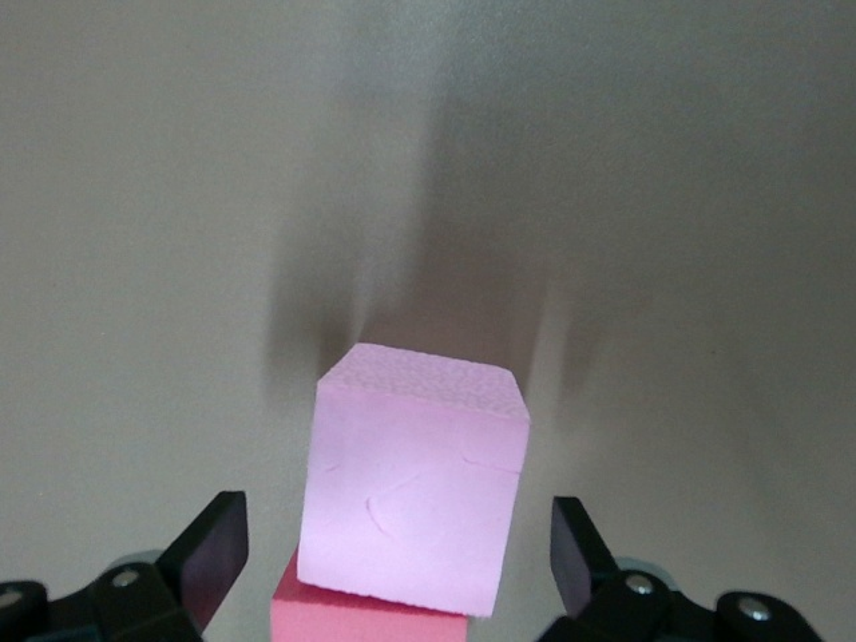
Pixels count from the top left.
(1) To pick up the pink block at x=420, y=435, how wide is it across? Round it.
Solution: I'd put it at 0.06 m.
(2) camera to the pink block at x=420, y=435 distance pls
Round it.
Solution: Maybe 0.14 m.
